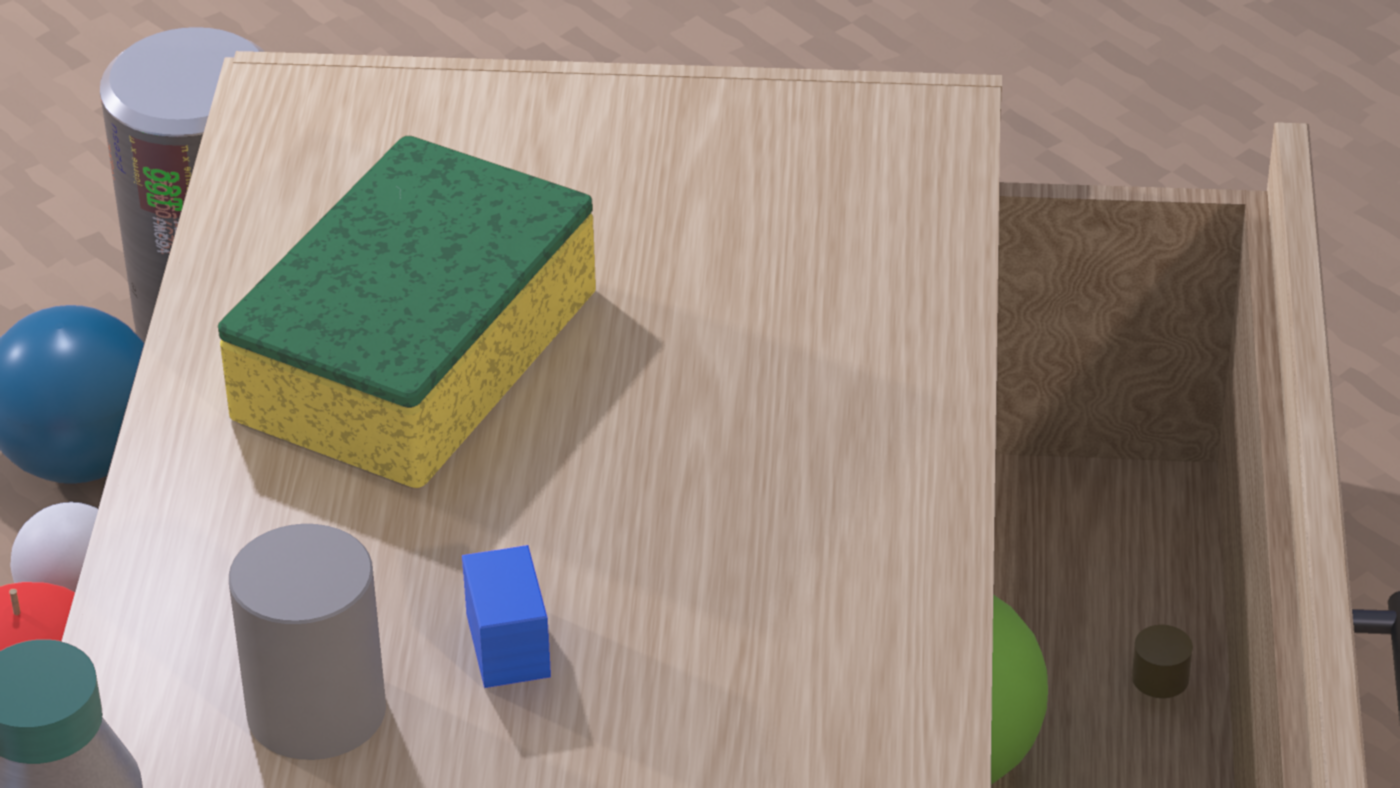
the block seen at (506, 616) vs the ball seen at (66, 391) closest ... block
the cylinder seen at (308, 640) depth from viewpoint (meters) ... 1.03
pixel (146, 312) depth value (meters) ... 1.44
